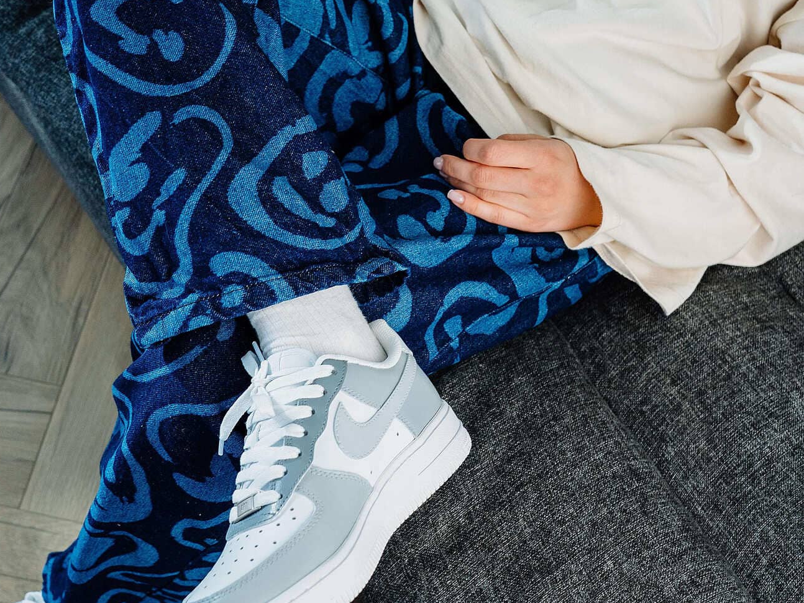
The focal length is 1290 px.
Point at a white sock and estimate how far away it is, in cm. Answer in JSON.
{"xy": [318, 326], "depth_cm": 88.3}
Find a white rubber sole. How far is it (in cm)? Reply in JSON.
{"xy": [342, 563], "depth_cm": 84.7}
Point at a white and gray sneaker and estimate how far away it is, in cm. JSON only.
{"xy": [317, 495], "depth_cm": 85.7}
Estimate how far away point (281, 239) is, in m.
0.862
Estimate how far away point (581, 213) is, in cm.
96.0
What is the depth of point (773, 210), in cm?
96.0
